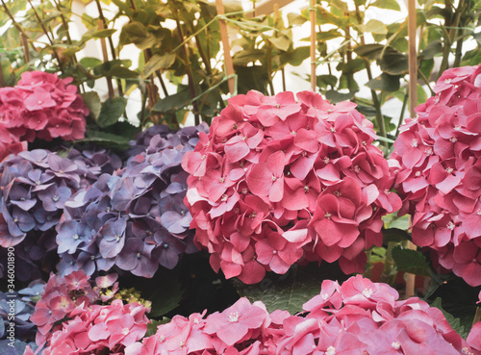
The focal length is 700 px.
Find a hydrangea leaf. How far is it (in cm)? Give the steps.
Pixel: (290, 287)
Endpoints: (241, 296), (341, 273)
Apparent size = sqrt((341 - 241)**2 + (296 - 273)**2) = 103 px
True size ~ 8.4 cm
Distance from the camera = focal length * true size / apparent size = 700 * 8.4 / 103 = 57.1 cm
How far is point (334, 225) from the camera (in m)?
0.536
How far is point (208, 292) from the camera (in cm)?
68.9
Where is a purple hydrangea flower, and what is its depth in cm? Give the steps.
Pixel: (133, 210)
Endpoints: (65, 273), (206, 127)
Apparent size = sqrt((206 - 65)**2 + (273 - 127)**2) = 203 px
True size ~ 18.1 cm
Distance from the camera = focal length * true size / apparent size = 700 * 18.1 / 203 = 62.4 cm
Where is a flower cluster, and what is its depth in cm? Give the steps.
Pixel: (288, 186)
Endpoints: (188, 195), (390, 174)
Apparent size = sqrt((390 - 188)**2 + (195 - 174)**2) = 203 px
True size ~ 16.1 cm
Distance from the camera = focal length * true size / apparent size = 700 * 16.1 / 203 = 55.5 cm
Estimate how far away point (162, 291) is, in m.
0.645
